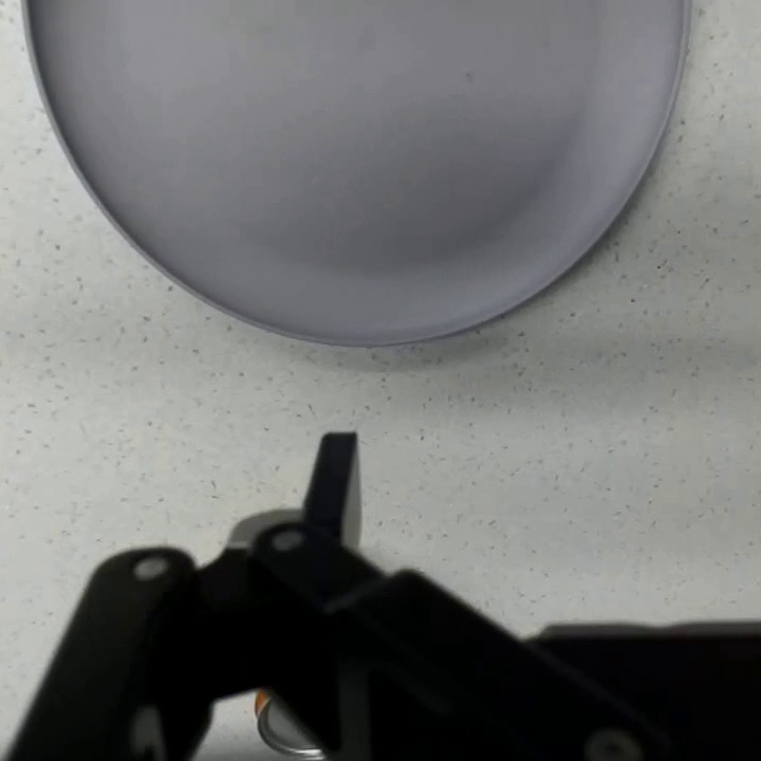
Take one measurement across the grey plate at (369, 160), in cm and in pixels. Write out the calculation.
Physical span ≈ 24.8 cm
Edges: (76, 173), (645, 173)
Span in pixels = 645 - 76 = 569 px
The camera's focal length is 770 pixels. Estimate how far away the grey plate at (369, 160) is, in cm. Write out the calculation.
Depth = focal length * physical span / span in pixels = 770 * 24.8 / 569 = 33.6 cm
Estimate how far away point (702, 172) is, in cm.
37.1
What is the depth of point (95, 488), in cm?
41.1
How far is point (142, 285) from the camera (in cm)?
36.3
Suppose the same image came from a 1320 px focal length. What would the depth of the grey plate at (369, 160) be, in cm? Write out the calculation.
Depth = focal length * physical span / span in pixels = 1320 * 24.8 / 569 = 57.5 cm
